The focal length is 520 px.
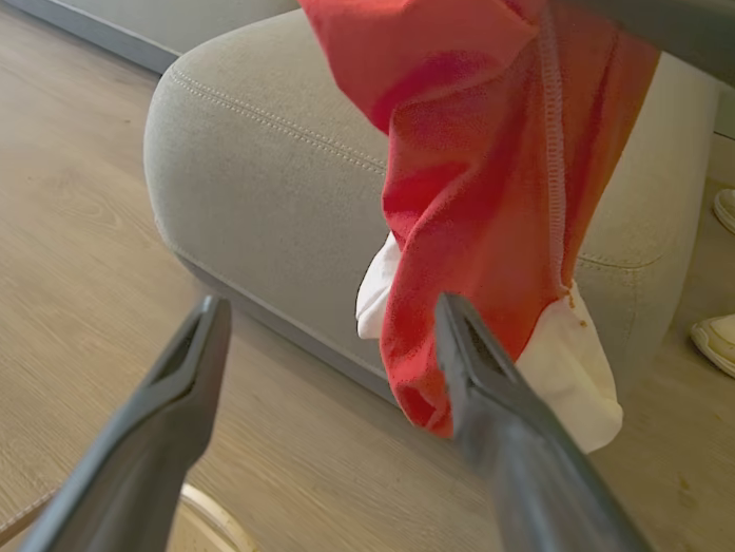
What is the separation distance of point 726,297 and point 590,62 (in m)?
0.94

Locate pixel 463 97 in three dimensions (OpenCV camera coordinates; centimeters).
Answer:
(3.5, -6.6, 18.7)

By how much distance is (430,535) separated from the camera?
1.888 ft

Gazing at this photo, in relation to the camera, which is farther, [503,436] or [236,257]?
[236,257]

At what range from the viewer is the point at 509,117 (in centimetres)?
19.3

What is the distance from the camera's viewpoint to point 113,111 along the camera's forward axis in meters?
1.05

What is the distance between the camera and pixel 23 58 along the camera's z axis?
114.9 centimetres

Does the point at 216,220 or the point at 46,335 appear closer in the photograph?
the point at 216,220

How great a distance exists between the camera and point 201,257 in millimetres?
618

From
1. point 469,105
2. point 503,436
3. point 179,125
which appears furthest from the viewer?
point 179,125

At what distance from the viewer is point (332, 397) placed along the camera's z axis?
2.203 feet

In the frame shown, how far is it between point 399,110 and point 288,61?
380mm

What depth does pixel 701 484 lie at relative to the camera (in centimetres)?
66.2

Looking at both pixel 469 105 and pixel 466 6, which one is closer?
pixel 466 6

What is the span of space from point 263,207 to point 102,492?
0.47 meters

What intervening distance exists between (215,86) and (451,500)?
0.52m

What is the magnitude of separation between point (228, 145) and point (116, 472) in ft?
1.56

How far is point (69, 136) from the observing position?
0.97 meters

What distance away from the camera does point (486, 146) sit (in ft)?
0.65

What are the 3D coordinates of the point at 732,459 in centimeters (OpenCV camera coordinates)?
(47.8, 24.1, 69.5)

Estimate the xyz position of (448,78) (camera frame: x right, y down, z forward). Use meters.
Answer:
(0.027, -0.068, 0.173)

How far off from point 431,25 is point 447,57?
1.2 centimetres

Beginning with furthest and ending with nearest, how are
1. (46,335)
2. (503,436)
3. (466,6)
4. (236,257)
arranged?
(46,335) → (236,257) → (466,6) → (503,436)
